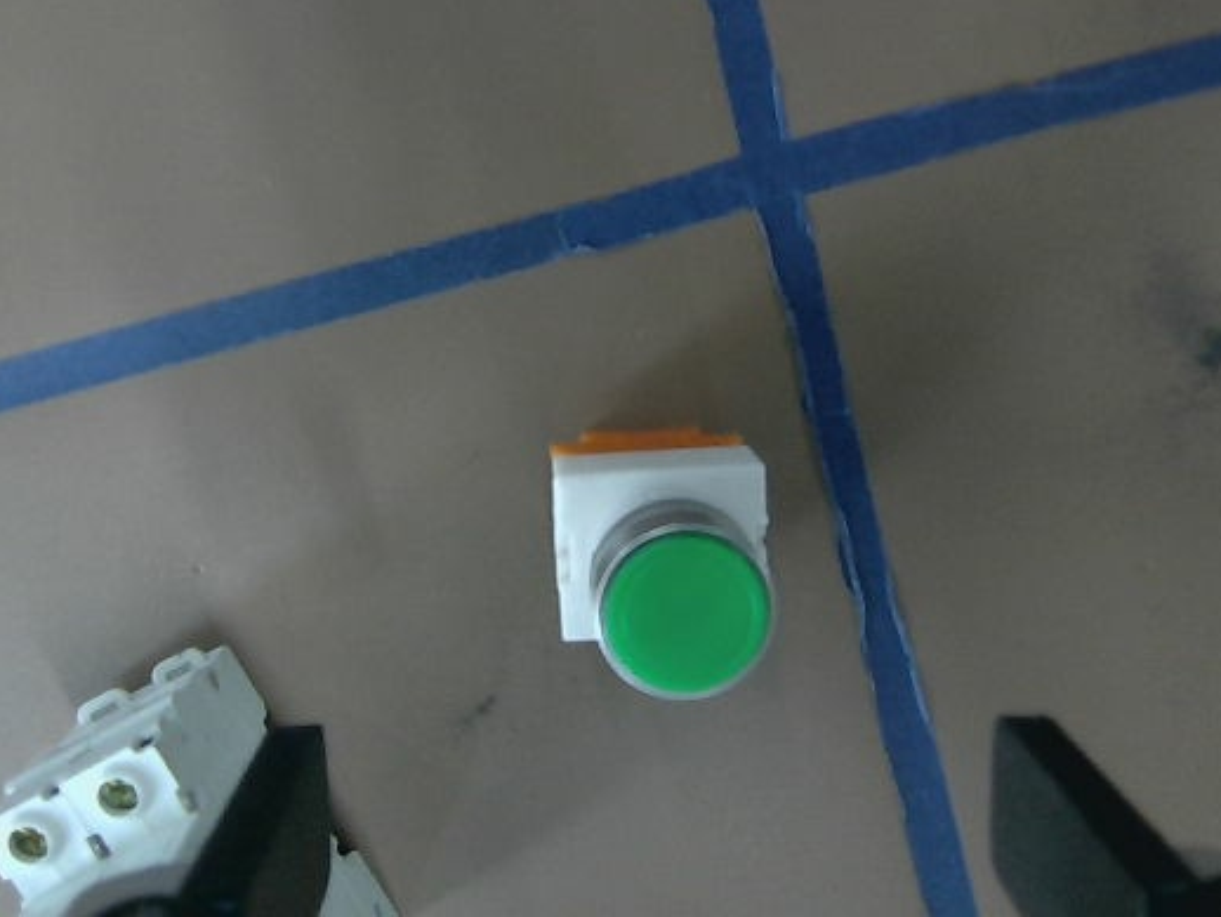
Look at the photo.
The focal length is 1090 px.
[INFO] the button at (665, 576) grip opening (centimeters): 2.5
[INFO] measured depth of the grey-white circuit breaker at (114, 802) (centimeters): 18.5
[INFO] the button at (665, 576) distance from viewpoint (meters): 0.159
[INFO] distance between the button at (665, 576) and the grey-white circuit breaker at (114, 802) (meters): 0.105
